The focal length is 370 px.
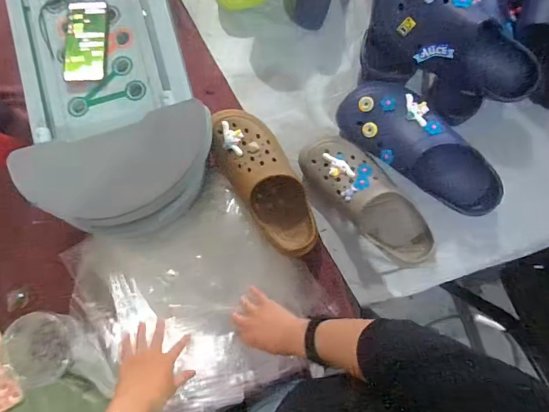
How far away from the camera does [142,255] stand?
66.8 centimetres

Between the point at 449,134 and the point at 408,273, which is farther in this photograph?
the point at 408,273

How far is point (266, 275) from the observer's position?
651 mm

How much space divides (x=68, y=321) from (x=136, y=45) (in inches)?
19.32

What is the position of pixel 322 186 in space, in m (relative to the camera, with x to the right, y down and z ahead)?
(0.084, -0.033, 0.638)

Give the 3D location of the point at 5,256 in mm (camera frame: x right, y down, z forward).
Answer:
(-488, 93, 670)

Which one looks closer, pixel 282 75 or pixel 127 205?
pixel 127 205

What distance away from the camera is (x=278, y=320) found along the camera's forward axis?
56.3 centimetres

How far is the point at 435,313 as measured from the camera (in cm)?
113.2

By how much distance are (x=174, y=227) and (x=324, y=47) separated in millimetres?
446

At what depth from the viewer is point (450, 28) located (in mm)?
554

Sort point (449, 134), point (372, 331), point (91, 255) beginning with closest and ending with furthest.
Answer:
point (372, 331) → point (449, 134) → point (91, 255)

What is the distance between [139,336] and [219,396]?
16.3cm

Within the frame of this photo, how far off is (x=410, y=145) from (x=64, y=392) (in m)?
0.715

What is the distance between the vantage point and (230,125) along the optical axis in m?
0.641

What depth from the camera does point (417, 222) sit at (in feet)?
2.058

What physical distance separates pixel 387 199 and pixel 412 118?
0.140m

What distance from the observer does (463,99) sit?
0.650 metres

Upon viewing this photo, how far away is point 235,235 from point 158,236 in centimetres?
14.4

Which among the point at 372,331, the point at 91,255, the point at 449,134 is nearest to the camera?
the point at 372,331

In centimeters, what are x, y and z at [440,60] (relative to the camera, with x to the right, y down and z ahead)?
(29.6, -25.9, 65.7)

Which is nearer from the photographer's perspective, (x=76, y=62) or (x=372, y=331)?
(x=372, y=331)

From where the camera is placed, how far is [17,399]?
638 mm
